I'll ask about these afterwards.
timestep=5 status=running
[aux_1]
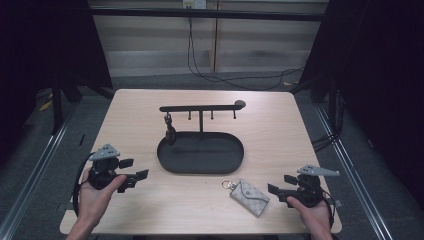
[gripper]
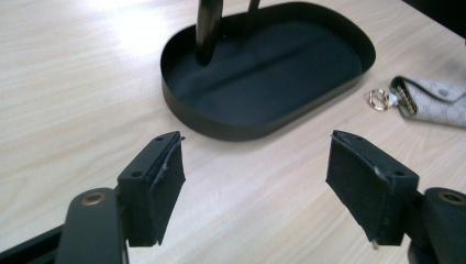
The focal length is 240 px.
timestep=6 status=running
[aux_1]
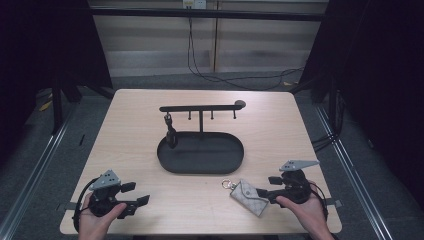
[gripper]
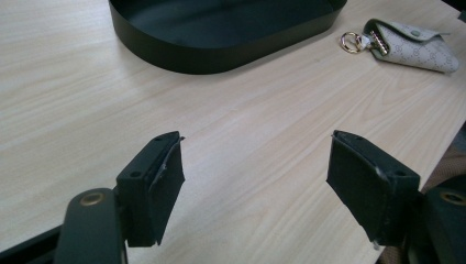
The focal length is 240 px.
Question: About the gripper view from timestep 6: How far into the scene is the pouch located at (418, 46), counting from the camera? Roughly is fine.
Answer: 11 inches

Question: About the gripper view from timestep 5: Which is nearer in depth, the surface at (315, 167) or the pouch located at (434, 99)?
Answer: the surface at (315, 167)

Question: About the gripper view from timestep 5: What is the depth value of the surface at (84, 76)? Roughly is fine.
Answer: 10 inches

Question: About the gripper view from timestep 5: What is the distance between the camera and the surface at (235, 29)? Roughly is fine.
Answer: 12 inches

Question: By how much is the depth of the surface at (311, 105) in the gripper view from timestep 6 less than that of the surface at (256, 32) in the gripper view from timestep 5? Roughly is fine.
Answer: 5 inches

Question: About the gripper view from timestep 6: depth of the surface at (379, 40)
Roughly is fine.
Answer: 11 inches

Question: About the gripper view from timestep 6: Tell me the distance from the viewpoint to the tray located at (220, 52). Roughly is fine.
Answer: 8 inches

